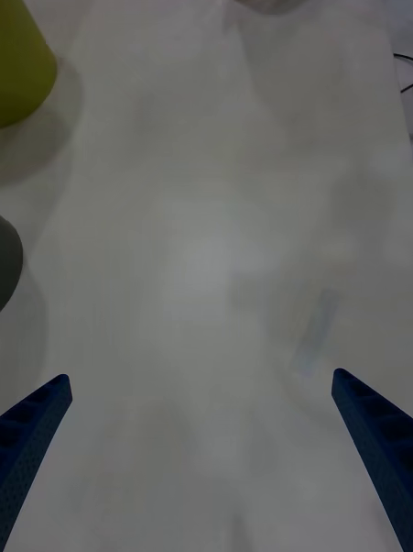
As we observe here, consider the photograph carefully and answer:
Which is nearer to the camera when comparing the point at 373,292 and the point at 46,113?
the point at 373,292

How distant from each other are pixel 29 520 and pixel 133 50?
572 millimetres

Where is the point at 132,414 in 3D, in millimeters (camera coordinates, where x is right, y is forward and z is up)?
(-71, 342, -132)

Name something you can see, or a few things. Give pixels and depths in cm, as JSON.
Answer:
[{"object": "green bin", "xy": [10, 60], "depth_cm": 43.4}]

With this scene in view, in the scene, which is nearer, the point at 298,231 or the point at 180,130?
the point at 298,231

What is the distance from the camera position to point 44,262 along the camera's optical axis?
42.1 centimetres

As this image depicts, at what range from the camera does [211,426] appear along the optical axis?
32.3cm

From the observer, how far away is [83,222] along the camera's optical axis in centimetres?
42.6

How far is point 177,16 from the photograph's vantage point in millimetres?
505

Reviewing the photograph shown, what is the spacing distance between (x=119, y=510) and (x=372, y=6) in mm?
625

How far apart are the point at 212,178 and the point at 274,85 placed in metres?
0.141

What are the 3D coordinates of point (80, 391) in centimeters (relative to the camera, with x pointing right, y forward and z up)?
(-12.7, 36.0, -11.6)

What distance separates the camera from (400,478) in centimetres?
8.8

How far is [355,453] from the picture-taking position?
29.4cm

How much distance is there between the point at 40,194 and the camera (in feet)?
1.495

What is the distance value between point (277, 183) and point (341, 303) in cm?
14.5

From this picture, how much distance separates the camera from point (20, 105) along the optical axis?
0.487 m

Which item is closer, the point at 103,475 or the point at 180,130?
the point at 103,475
